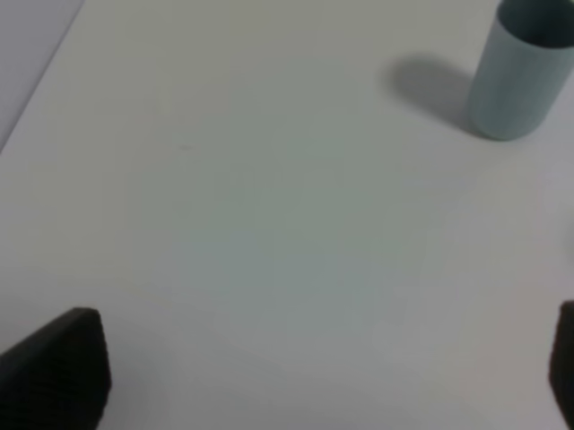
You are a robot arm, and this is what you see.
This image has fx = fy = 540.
farther target (the surface at (391, 28), the surface at (285, 224)) ... The surface at (391, 28).
estimated 3D distance, the surface at (430, 346) to the surface at (481, 236) ... 3.8 inches.
depth to the surface at (481, 236) ... 15.7 inches.
est. distance the surface at (285, 132) to the surface at (228, 74) ... 3.4 inches.
the surface at (285, 132) depth (from camera) ... 18.0 inches.
the surface at (383, 195) depth estimate ... 16.5 inches.
